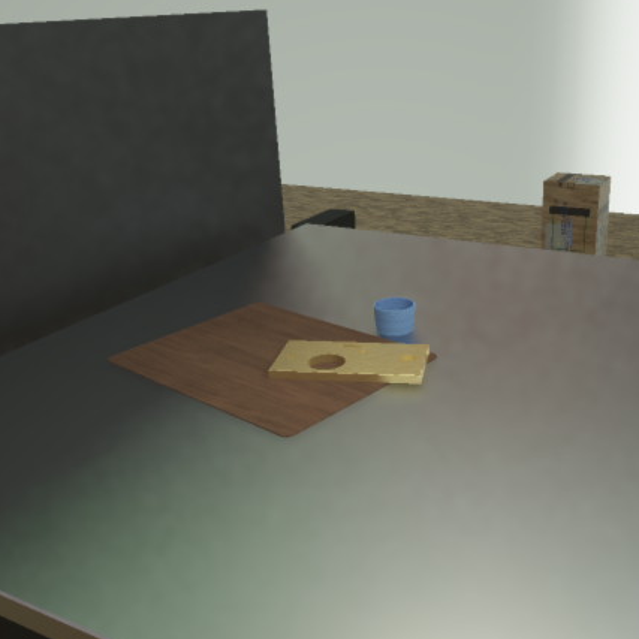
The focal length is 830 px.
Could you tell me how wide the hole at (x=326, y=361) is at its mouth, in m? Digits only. 0.05
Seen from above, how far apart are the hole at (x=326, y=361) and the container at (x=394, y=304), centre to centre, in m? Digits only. 0.16
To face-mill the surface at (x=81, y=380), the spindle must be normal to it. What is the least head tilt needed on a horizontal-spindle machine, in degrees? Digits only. 90
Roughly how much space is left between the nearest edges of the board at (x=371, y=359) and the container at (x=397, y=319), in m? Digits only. 0.05
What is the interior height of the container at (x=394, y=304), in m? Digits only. 0.03
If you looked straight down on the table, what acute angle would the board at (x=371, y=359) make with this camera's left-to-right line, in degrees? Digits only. 13
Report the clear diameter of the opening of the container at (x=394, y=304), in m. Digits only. 0.05
